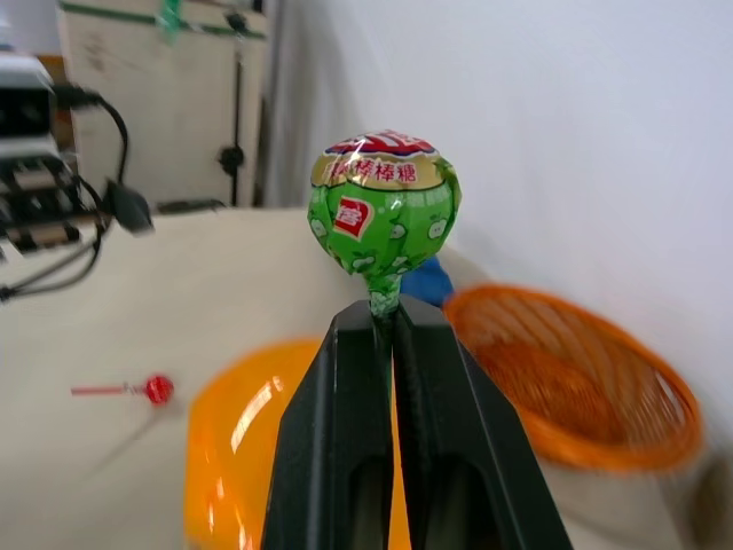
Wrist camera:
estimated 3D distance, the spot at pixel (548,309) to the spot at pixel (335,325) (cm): 50.3
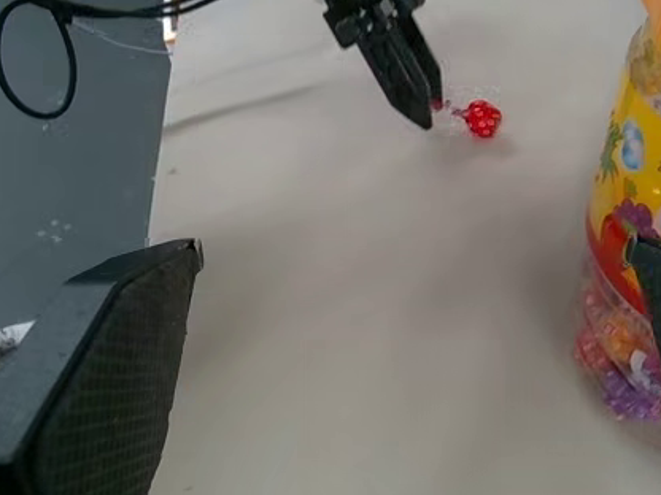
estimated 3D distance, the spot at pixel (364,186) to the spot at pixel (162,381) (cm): 31.1
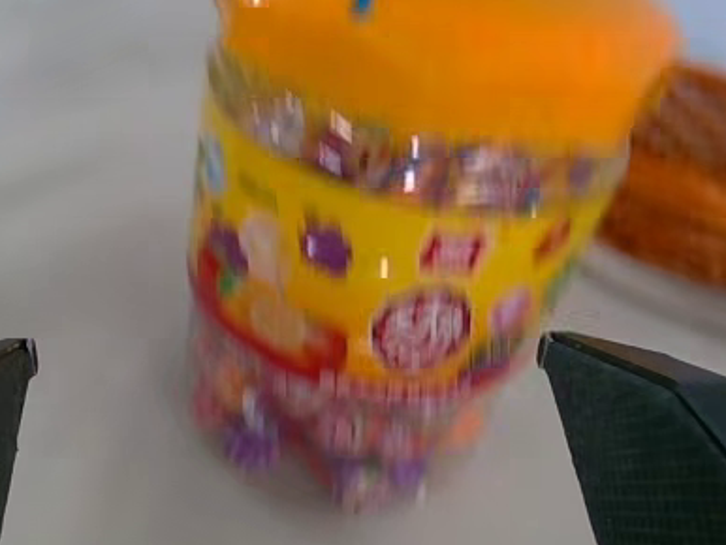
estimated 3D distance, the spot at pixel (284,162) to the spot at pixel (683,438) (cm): 14.0
